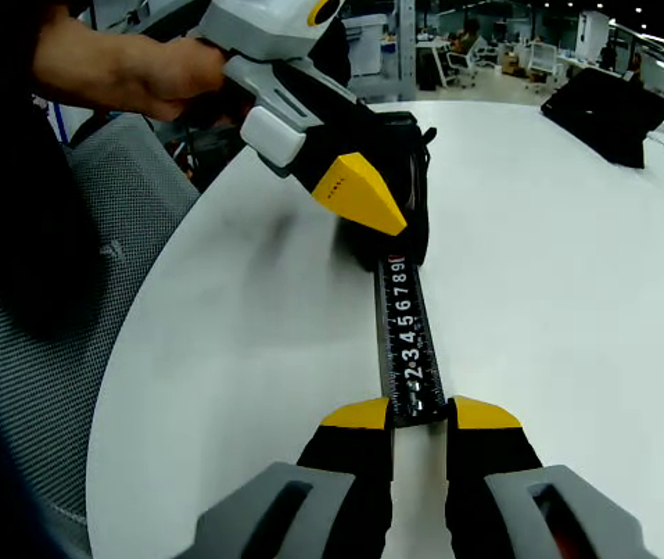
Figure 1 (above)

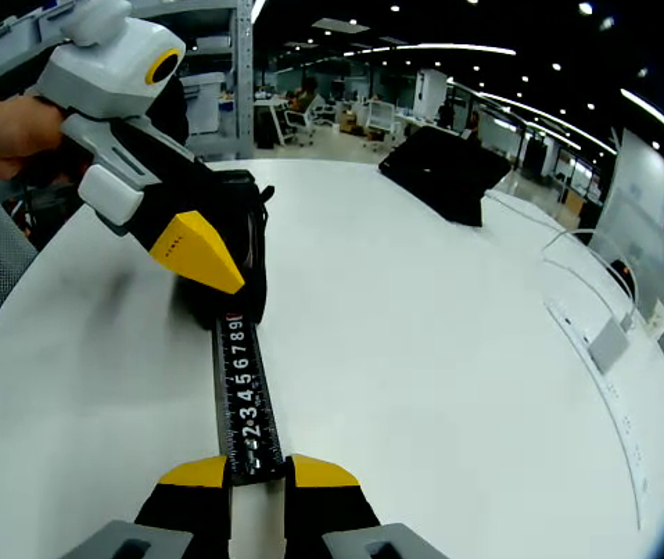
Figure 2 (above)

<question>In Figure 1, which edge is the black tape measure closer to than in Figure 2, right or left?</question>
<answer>right</answer>
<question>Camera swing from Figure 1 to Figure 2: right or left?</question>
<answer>right</answer>
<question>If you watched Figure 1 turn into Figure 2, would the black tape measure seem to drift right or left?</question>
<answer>left</answer>
